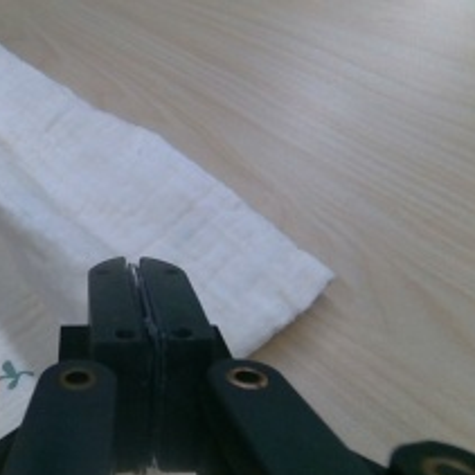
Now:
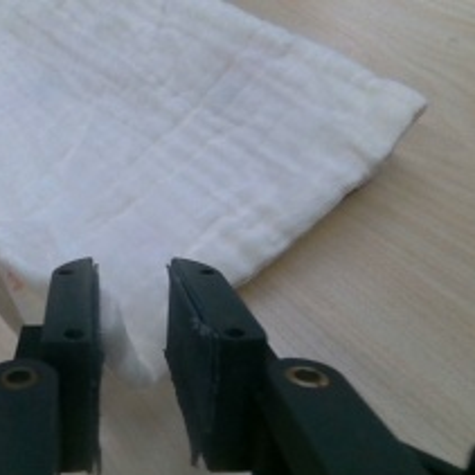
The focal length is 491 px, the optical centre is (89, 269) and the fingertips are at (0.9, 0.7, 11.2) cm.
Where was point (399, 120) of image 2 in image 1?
[318, 283]
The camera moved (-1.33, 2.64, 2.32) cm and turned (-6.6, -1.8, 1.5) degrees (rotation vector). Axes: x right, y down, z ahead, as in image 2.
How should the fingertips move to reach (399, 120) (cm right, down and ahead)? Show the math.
Match in image 1: (318, 283)
Lens distortion: small
Corrected for the turn = (318, 283) rotated by (6.6, 1.8, -1.5) degrees = (338, 220)
Shift in y = 220 - 120 = 100 px
Pixels from centre = 220 - 269 = -49 px
Depth = (focal length * move down - pixels from centre * move ahead) / shift = (491 * 2.64 - (-49) * 2.32) / 100 = (1296.24 - (-113.68)) / 100 = 1409.92 / 100 = 14.1 cm
Right of the camera = (x - centre x) * depth / focal length = (399 - 89) * 14.1 / 491 = 8.9 cm
Down from the camera = (y - centre y) * depth / focal length = (120 - 269) * 14.1 / 491 = -4.3 cm
From the fingertips = (right, down, depth) - fingertips = (8.9, -4.3, 14.1) - (0.9, 0.7, 11.2) = (8.0, -5.0, 2.9) cm
Is that point where the fingertips would close? no
